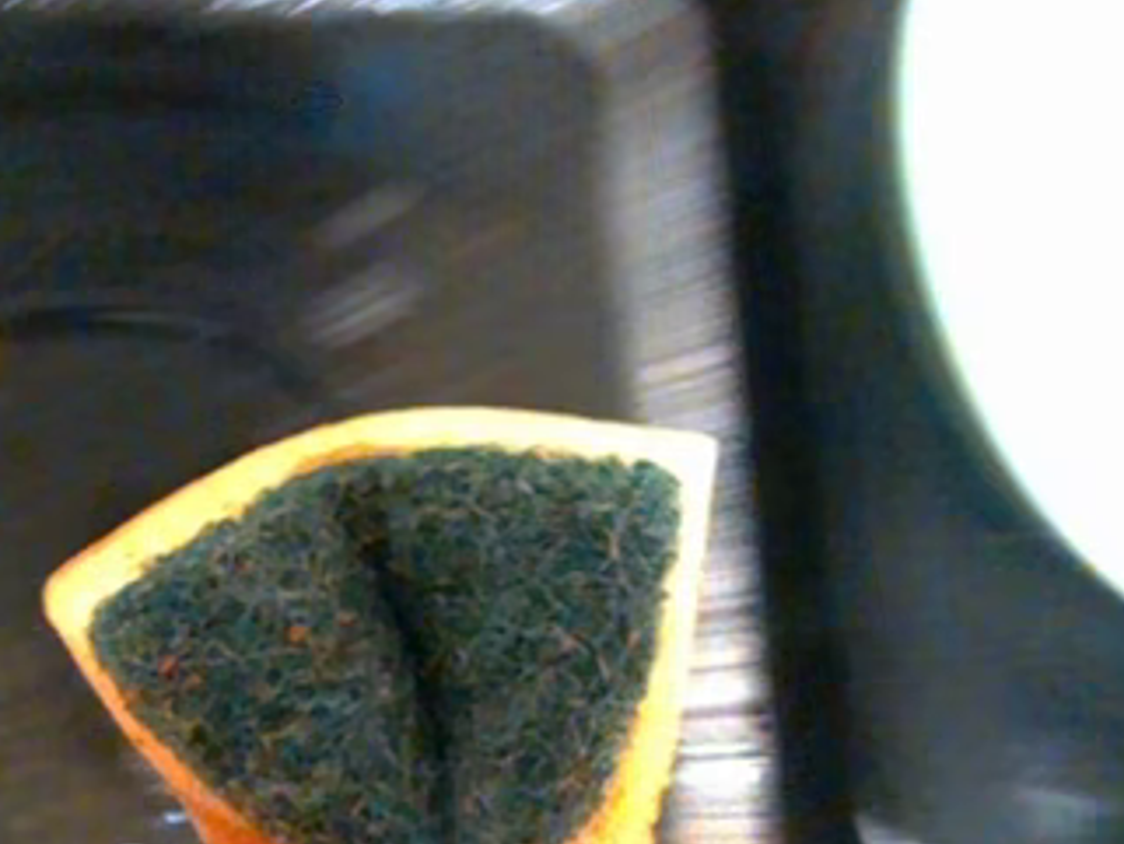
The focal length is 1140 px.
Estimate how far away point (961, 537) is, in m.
0.19
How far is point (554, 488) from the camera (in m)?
0.12
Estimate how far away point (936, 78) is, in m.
0.20
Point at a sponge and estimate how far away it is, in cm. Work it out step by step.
Position in the image: (372, 632)
Endpoints: (130, 738), (665, 766)
Apparent span = √((665 - 130)² + (766 - 738)²) = 536 px
Physical span ≈ 5.7 cm
Depth = focal length × physical span / apparent span = 1140 × 5.7 / 536 = 12.1 cm
